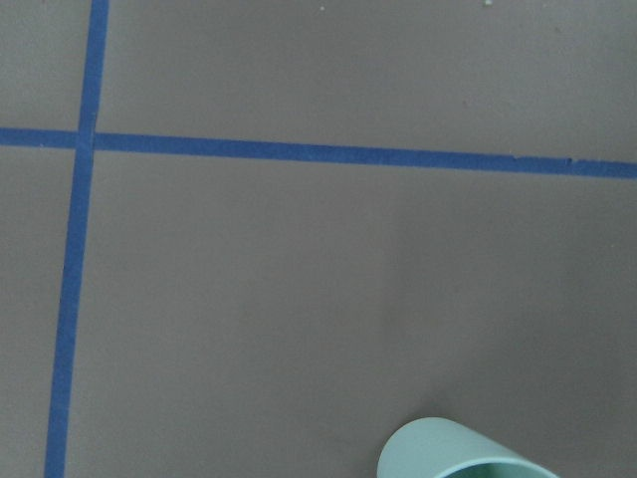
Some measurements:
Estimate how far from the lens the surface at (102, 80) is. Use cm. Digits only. 25.2
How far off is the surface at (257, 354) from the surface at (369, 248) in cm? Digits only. 8.2
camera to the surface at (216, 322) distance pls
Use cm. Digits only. 24.4
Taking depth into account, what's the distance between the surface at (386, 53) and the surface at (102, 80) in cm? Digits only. 15.8
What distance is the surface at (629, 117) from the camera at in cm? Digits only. 25.9
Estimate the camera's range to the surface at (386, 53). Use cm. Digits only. 25.8
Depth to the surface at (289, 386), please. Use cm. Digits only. 24.2
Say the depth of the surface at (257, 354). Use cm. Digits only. 24.3
